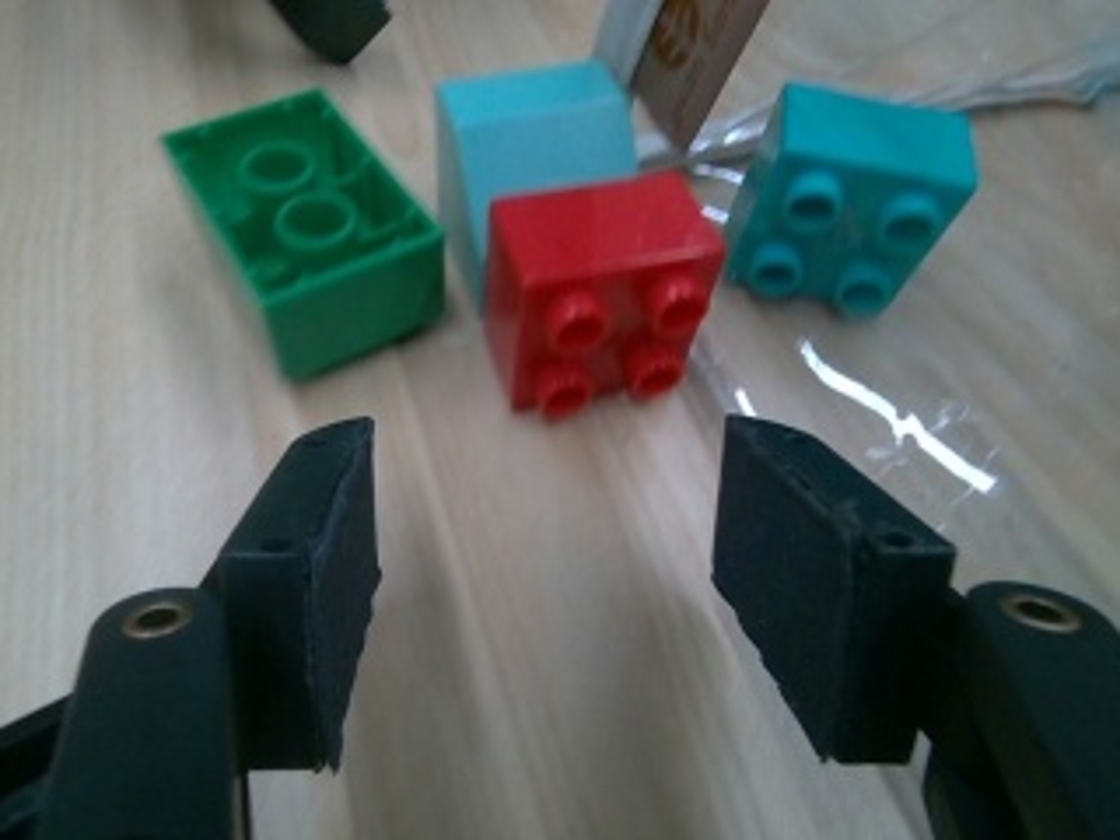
Operator: Is it accurate to tell a viewer of this photo that the green brick near (306, 229) sits on the left side of the light blue brick near (537, 131)?
Robot: yes
Operator: Does hugging the left side of the frame give less or more clearance from the teal brick near (848, 194) than hugging the right side?
Robot: more
Operator: Looking through the camera, which side of the green brick near (306, 229) does the light blue brick near (537, 131) not sit on, left or right?
Robot: left
Operator: In pixel coordinates, is x of the red brick near (600, 288) minus x of the teal brick near (848, 194) negative or positive?
Robot: negative
